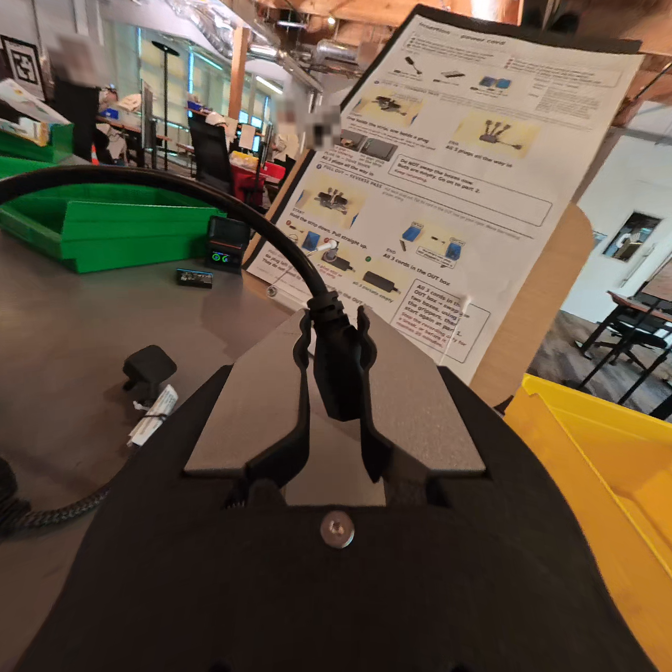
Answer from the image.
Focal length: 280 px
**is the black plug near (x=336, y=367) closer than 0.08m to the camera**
No

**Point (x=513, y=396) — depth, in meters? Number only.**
0.312

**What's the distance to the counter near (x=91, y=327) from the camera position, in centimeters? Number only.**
32.2

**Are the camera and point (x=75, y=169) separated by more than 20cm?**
No

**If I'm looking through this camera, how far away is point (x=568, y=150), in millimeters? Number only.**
292

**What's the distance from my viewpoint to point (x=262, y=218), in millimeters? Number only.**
123

